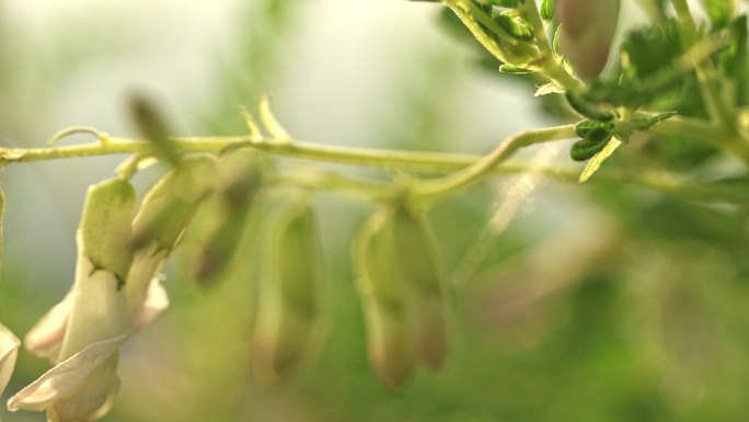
<question>Looking at this photo, what's the depth of the small leaflet @ [599, 159]? (in m) Leave out the unit.</question>
<answer>0.133</answer>
<question>Looking at this photo, what's the depth of the green leaf @ [650, 121]? (in m) Leave out the unit.</question>
<answer>0.129</answer>
<question>Looking at this photo, what's the depth of the flower petal @ [67, 375]? (in m) Leave out the unit.</question>
<answer>0.139</answer>
<question>Looking at this photo, what's the depth of point [295, 238]? (in m) Leave out the unit.</question>
<answer>0.171</answer>
<question>Looking at this photo, what's the depth of point [53, 339]? (in m) Leave out the unit.</question>
<answer>0.149</answer>
<question>Looking at this photo, what's the depth of point [177, 180]? (in m) Leave out the unit.</question>
<answer>0.143</answer>
<question>Estimate the true distance between the green leaf @ [650, 121] and the flower petal @ [67, 375]. (in m) Leave out the unit.</question>
<answer>0.046</answer>
<question>From where this photo was taken, how far away is point [664, 41]? (in m) Leave out the unit.</question>
<answer>0.129</answer>
